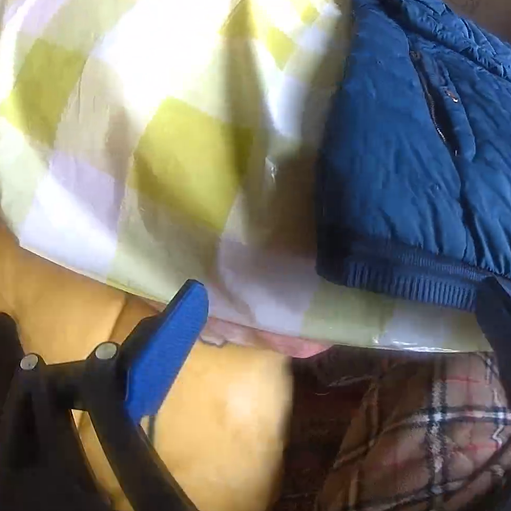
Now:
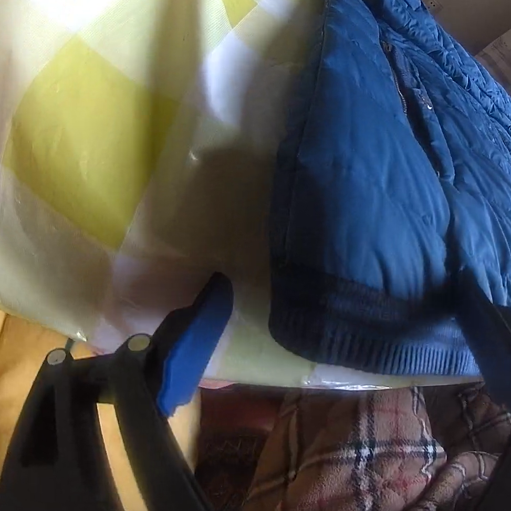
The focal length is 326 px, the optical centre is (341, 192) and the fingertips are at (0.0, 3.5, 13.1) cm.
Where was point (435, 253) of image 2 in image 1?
[443, 212]
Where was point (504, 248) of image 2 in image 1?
out of view
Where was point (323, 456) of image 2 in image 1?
[399, 422]
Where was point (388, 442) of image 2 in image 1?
[460, 408]
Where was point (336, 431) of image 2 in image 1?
[412, 400]
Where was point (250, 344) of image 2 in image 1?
[328, 301]
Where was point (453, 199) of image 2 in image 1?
[466, 171]
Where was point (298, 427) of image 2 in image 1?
[378, 400]
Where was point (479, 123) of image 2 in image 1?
out of view
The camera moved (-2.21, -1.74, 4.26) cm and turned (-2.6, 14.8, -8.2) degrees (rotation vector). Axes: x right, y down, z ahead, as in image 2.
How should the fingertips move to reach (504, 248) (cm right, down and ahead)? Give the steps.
Same point in image 1: out of view, so can't triangulate
Estimated depth ~ 15.4 cm
Right of the camera ~ 8.5 cm
Down from the camera ~ 2.9 cm
Offset = (right, down, depth) - fingertips = (8.5, 2.9, 15.4) - (0.0, 3.5, 13.1) = (8.5, -0.6, 2.3) cm
Would the fingertips close on that exact spot? no
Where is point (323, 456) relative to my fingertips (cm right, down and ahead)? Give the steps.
Same point in image 1: (399, 422)
Lens distortion: too large to triangulate
Estimated depth ~ 18.5 cm
Right of the camera ~ -1.4 cm
Down from the camera ~ 19.8 cm
Offset = (right, down, depth) - fingertips = (-1.4, 19.8, 18.5) - (0.0, 3.5, 13.1) = (-1.4, 16.3, 5.4) cm
Would the fingertips close on that exact spot? no
